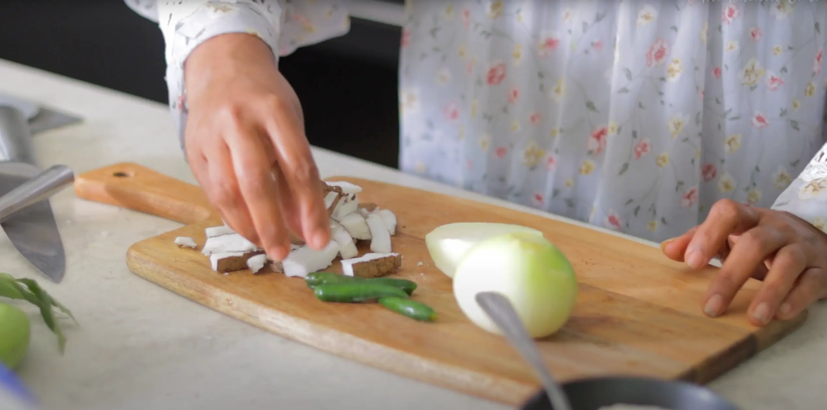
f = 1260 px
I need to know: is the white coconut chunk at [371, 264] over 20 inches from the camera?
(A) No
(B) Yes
B
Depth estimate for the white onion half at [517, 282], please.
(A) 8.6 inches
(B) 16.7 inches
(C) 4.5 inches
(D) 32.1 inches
D
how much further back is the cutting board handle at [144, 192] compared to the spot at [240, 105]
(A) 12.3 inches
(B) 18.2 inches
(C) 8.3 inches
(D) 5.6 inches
D
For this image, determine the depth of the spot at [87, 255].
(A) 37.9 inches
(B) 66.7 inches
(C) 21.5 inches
A
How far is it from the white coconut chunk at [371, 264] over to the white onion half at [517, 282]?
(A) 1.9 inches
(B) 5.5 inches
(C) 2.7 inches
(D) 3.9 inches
B
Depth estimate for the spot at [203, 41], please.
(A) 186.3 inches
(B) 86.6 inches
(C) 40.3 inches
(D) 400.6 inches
C
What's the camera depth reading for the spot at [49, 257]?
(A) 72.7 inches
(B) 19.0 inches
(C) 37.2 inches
C
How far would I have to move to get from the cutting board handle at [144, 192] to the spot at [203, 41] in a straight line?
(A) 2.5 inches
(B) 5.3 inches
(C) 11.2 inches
B
